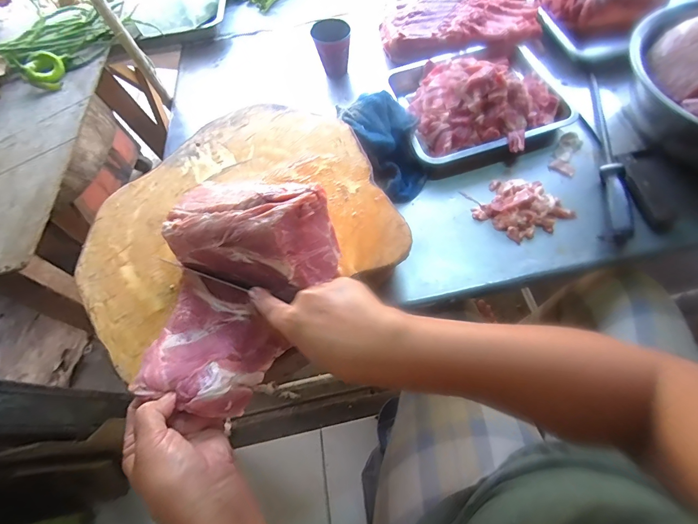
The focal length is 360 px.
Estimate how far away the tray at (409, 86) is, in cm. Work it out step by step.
Endpoints: (413, 151), (568, 102)
True size ≈ 30.5 cm
Size in the image = √((568 - 413)² + (151 - 102)²) = 163 px
Depth = focal length · true size / size in the image = 360 · 30.5 / 163 = 67.4 cm
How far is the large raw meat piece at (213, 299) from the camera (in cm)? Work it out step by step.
Endpoints: (234, 182), (234, 418)
True size ≈ 24.5 cm
Size in the image = 418 - 182 = 236 px
Depth = focal length · true size / size in the image = 360 · 24.5 / 236 = 37.4 cm
